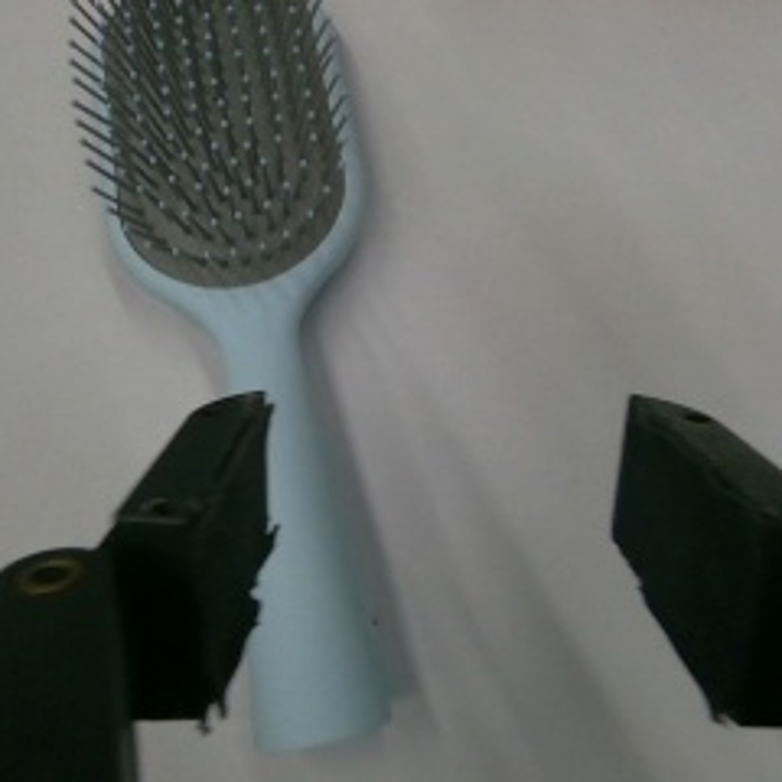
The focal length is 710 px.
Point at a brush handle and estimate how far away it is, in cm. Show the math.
Pixel: (314, 669)
Edge pixels: (285, 317), (323, 742)
Size in pixels = √((323 - 285)² + (742 - 317)²) = 427 px
Actual size ≈ 10.0 cm
Distance = focal length · actual size / size in pixels = 710 · 10.0 / 427 = 16.6 cm
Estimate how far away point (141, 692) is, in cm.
7.3
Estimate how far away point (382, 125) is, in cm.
21.7
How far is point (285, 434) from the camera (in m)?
0.174
